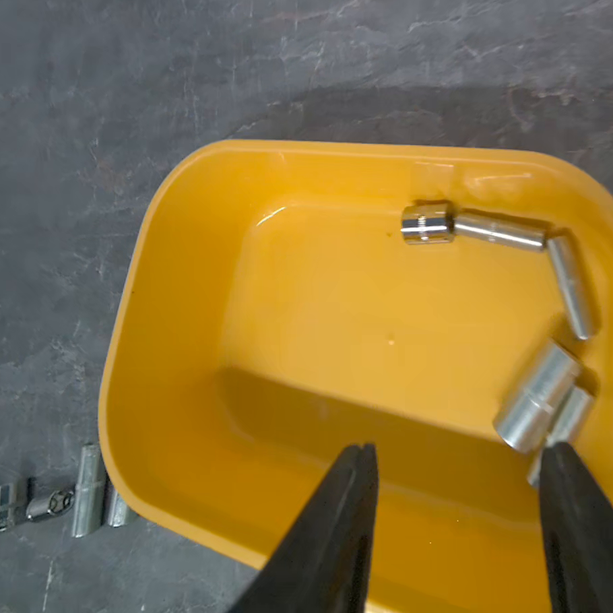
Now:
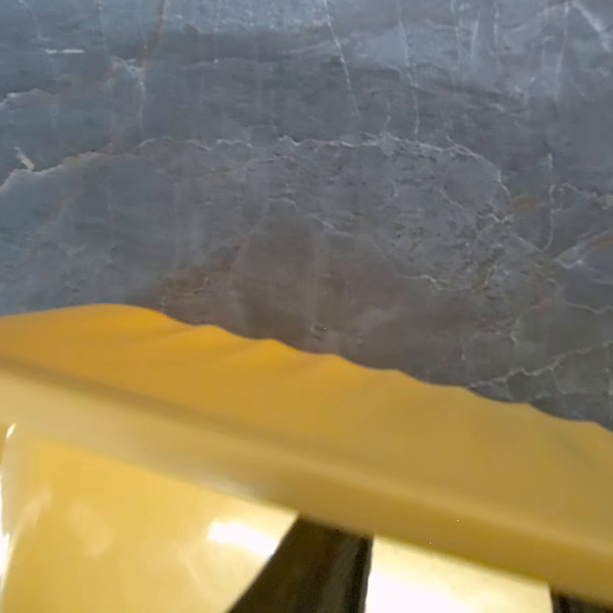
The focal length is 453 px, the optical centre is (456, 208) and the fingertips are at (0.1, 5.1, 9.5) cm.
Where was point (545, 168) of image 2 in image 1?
[457, 111]
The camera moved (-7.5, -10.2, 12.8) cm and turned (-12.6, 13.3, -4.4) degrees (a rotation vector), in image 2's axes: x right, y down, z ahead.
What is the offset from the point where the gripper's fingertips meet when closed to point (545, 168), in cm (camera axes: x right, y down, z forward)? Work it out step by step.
Same point in image 1: (457, 111)
Lens distortion: small
Without the rotation = (457, 111) rotated by (12.6, -13.3, 4.4) degrees = (358, -9)
Shift in x = 358 − 545 = -187 px
Pixels from centre = 358 − 456 = -98 px
Depth = (focal length × move right − pixels from centre × move ahead) ÷ shift = (453 × (-7.5) − (-98) × 12.8) ÷ (-187) = (-3397.5 − (-1254.4)) ÷ (-187) = -2143.1 ÷ (-187) = 11.5 cm
Right of the camera = (x − centre x) × depth ÷ focal length = (545 − 456) × 11.5 ÷ 453 = 2.3 cm
Down from the camera = (y − centre y) × depth ÷ focal length = (168 − 208) × 11.5 ÷ 453 = -1.0 cm
From the fingertips = (right, down, depth) − fingertips = (2.3, -1.0, 11.5) − (0.1, 5.1, 9.5) = (2.2, -6.1, 2.0) cm
Is that point where the fingertips would close? no
